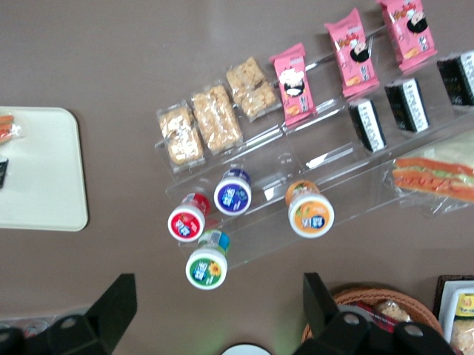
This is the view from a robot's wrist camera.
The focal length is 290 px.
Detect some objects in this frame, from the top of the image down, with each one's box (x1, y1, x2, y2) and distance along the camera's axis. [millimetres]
- pink snack packet: [376, 0, 437, 71]; 444 mm
- pink snack packet: [324, 8, 379, 97]; 460 mm
- clear plastic display rack: [166, 27, 474, 268]; 558 mm
- pink snack packet: [269, 43, 316, 125]; 467 mm
- white tray: [0, 106, 88, 231]; 617 mm
- wrapped sandwich: [393, 130, 474, 203]; 338 mm
- white tray: [438, 280, 474, 342]; 579 mm
- brown wicker basket: [302, 288, 443, 342]; 578 mm

